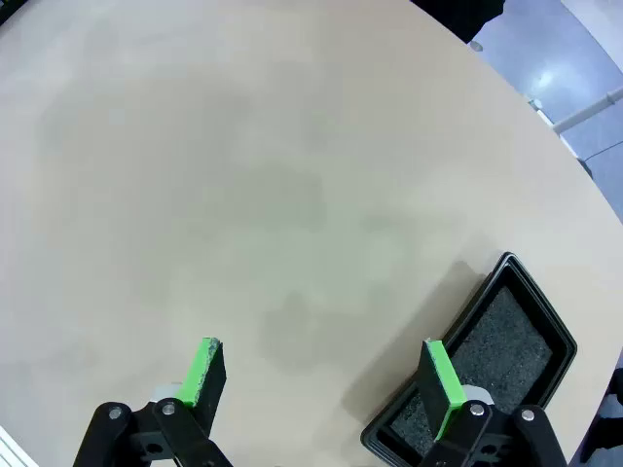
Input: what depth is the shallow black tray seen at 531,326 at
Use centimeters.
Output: The camera is 27.1cm from the shallow black tray seen at 531,326.
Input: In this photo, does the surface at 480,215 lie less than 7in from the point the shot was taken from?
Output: No.
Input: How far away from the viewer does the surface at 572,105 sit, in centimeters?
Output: It's about 130.5cm away.
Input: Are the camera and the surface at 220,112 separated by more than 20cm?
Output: Yes.
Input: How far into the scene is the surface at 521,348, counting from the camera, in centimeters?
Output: 26.6cm from the camera.
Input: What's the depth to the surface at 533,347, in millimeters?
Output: It's roughly 269mm from the lens.
